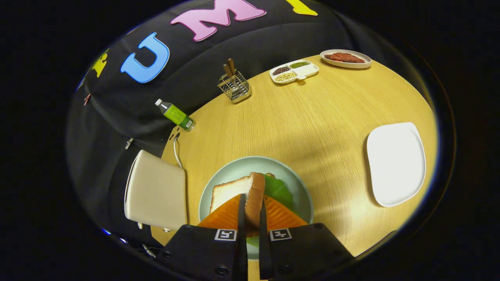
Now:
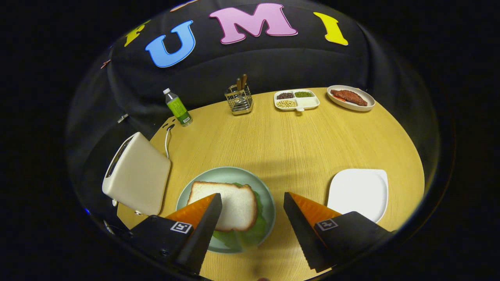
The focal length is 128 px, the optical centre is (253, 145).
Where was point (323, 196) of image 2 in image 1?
[362, 165]
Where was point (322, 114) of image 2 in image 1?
[326, 78]
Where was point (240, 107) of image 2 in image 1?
[238, 93]
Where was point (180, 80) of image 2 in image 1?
[169, 88]
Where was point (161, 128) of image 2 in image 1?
[169, 141]
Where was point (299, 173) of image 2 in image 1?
[325, 145]
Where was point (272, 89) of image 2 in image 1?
[265, 68]
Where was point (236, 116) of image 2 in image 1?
[237, 103]
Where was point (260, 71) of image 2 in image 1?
[245, 55]
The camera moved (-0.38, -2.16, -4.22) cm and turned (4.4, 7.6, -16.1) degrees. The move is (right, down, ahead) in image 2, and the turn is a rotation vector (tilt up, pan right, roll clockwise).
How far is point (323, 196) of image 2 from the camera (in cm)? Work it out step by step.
Match in image 1: (362, 165)
Lens distortion: too large to triangulate
Depth by eye ≈ 18.7 cm
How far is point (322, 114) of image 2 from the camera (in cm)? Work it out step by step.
Match in image 1: (326, 78)
Lens distortion: too large to triangulate
Depth by eye ≈ 33.9 cm
